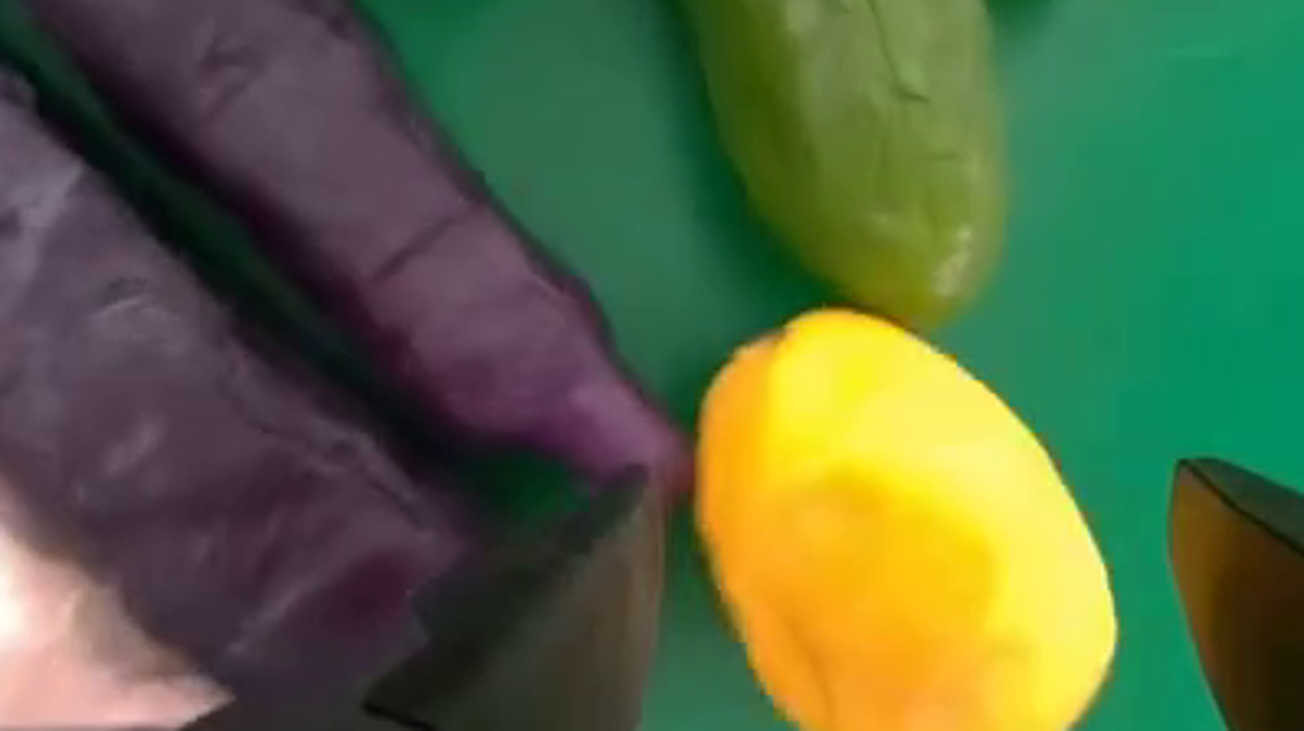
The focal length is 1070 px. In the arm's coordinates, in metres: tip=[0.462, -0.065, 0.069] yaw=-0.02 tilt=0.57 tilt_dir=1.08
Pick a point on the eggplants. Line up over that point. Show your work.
Eggplants: at (142, 342)
Going straight down, the gripper lands at: (852, 521)
Gap right in the picture ≈ -0.080 m
Gap up in the picture ≈ 0.020 m
Picture right, in the arm's axes = (cos(yaw), sin(yaw)) = (cos(-0.02), sin(-0.02)) = (1.000, -0.020)
Picture up, in the arm's axes = (-sin(yaw), cos(yaw)) = (0.020, 1.000)
Move = gap right × picture right + gap up × picture up = -0.080 × (1.000, -0.020) + 0.020 × (0.020, 1.000) = (-0.080, 0.022) m
Goal = tip + move = (0.462, -0.065) + (-0.080, 0.022) = (0.382, -0.043) m
Distance to move = √((-0.080)² + 0.022²) = 0.083 m
Lined up before moving (within 0.02 m)? 0.083 ≥ 0.02, so no
